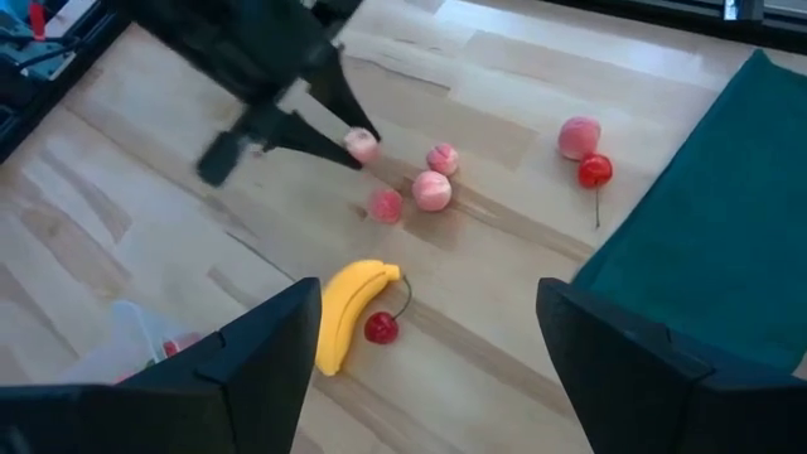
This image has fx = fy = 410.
> gripper left of the yellow banana?
No
> Can you tell me whether the pink fruit at (430, 187) is within 0.09 metres of the gripper's fingertips in a straight line?
No
> Is a rightward move of the red cherry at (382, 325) required to bring it in line with the stationary gripper?
Yes
